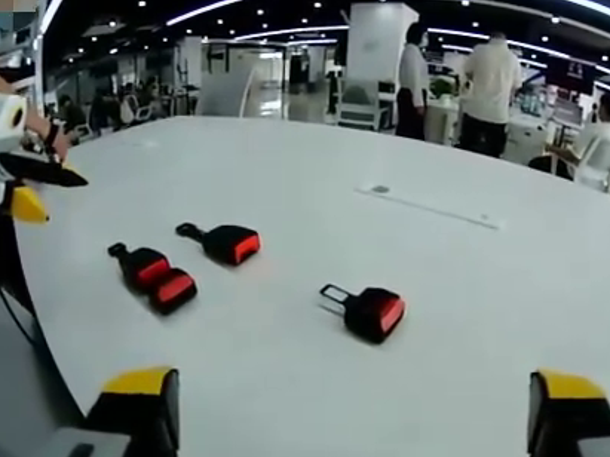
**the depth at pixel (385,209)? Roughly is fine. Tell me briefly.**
The range from the camera to pixel (385,209) is 54 cm.

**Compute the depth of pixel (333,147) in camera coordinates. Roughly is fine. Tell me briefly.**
The camera sees pixel (333,147) at a depth of 95 cm.

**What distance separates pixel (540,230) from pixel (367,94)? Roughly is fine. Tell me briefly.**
The straight-line distance between pixel (540,230) and pixel (367,94) is 299 cm.

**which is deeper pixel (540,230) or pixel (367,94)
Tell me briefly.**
Of the pair pixel (540,230) and pixel (367,94), the one farther out is pixel (367,94).

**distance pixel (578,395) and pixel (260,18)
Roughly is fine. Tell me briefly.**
The 3D distance between pixel (578,395) and pixel (260,18) comes to 762 cm.

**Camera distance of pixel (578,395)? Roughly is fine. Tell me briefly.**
Pixel (578,395) has a depth from the camera of 6 cm.

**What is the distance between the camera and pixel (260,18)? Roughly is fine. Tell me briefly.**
In this image, the depth of pixel (260,18) is roughly 588 cm.

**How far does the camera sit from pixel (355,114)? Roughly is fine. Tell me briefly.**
Seen from the camera, pixel (355,114) lies at a depth of 313 cm.

